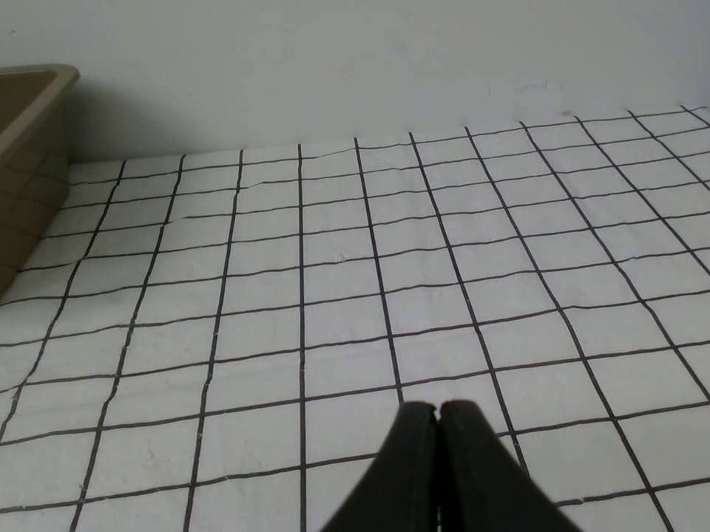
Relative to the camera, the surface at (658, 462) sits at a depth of 27.8 centimeters.
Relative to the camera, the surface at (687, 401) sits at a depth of 30.4 centimeters.
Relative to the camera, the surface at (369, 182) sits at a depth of 52.0 centimeters.
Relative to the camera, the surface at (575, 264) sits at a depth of 40.1 centimeters.
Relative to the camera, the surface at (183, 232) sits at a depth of 48.6 centimeters.
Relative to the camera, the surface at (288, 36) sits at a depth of 53.9 centimeters.
